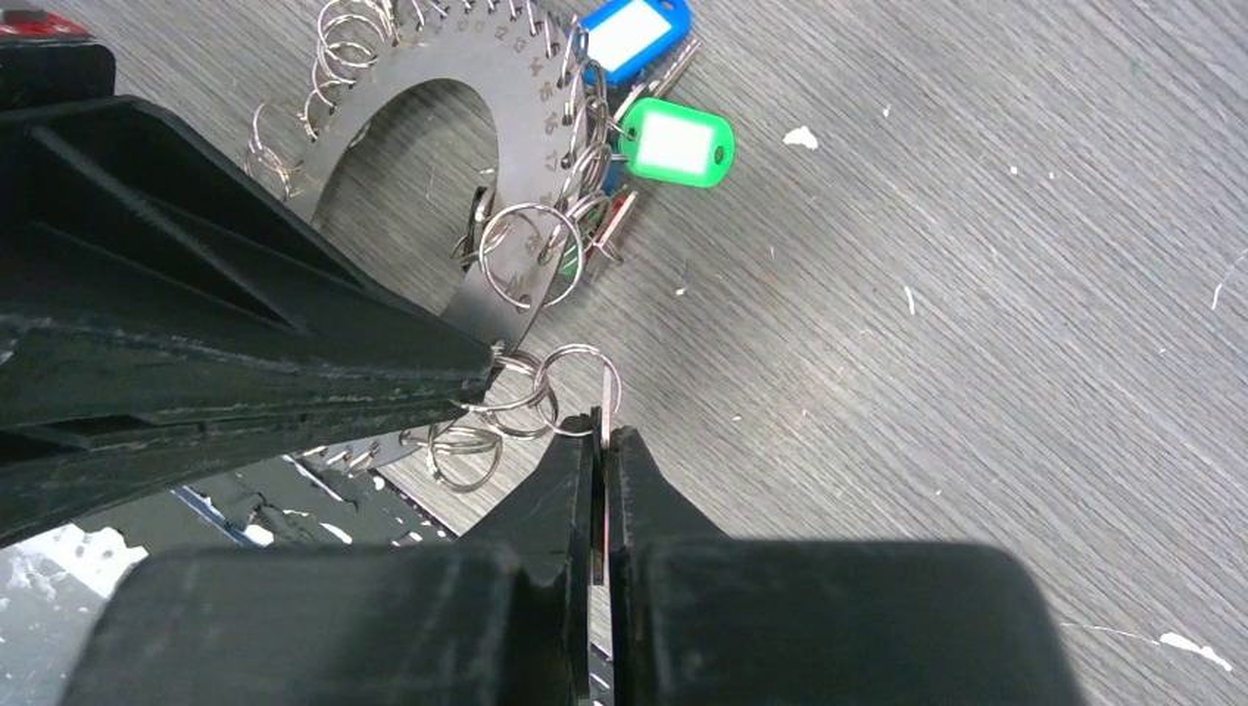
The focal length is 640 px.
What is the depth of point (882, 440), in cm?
22.3
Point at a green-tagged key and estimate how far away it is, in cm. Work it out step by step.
Position in the image: (677, 146)
Opposite edges: (666, 182), (684, 107)
Size in the image = sqrt((684 - 666)**2 + (182 - 107)**2) = 77 px
Real size ~ 2.1 cm
Depth = focal length * real size / size in the image = 640 * 2.1 / 77 = 17.5 cm
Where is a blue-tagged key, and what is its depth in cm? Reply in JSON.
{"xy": [626, 40], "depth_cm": 19.2}
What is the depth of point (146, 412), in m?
0.087
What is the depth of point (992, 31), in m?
0.193
